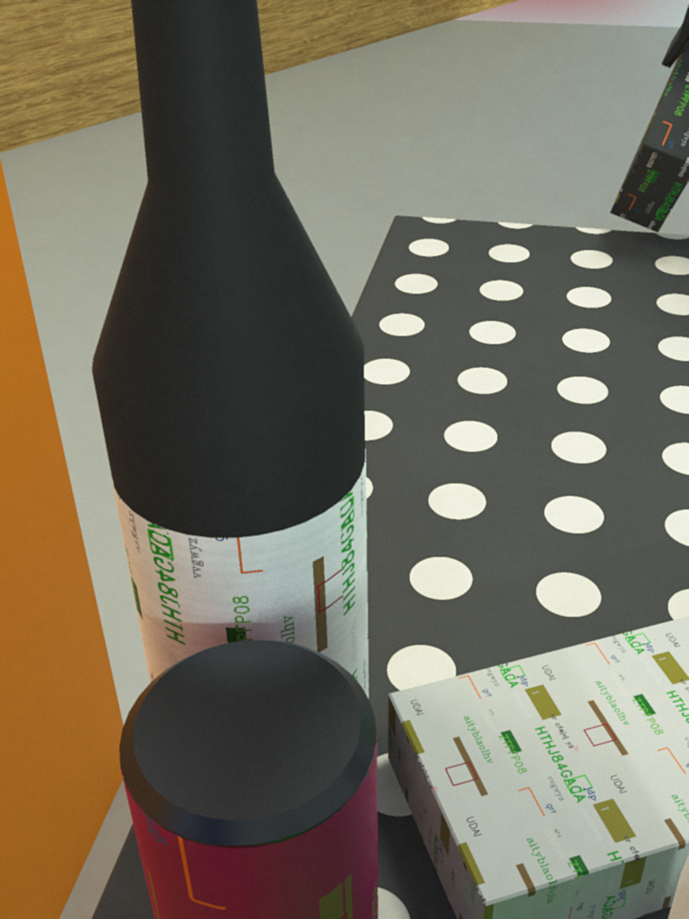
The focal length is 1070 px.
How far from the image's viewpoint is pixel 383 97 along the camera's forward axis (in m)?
3.430

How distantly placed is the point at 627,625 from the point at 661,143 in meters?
0.368

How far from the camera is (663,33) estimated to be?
395.1 cm

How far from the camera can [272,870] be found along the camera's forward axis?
0.257 metres

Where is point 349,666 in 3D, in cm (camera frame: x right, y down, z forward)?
(0.2, 6.7, 34.6)

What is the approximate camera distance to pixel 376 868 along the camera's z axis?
303 mm

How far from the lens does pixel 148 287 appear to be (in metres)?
0.268

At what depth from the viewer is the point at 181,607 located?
0.312 metres

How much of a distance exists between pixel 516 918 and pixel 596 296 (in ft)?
1.545

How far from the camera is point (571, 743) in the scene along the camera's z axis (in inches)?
14.65

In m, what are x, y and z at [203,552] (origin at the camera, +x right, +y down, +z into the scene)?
(-0.039, 0.026, 0.296)

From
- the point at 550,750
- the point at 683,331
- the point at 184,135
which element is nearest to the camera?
the point at 184,135

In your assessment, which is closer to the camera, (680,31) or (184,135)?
(184,135)

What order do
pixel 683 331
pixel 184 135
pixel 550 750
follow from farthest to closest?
pixel 683 331 > pixel 550 750 > pixel 184 135

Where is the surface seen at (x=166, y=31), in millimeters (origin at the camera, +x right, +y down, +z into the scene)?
(-39, -95, 237)

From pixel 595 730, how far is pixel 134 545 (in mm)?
177

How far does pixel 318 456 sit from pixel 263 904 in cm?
11.4

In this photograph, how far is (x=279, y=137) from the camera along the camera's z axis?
3.152 meters

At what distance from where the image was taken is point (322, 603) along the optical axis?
31.9 centimetres

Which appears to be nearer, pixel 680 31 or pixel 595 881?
pixel 595 881

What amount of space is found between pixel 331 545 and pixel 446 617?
0.591ft

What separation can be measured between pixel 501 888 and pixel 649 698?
9.7cm
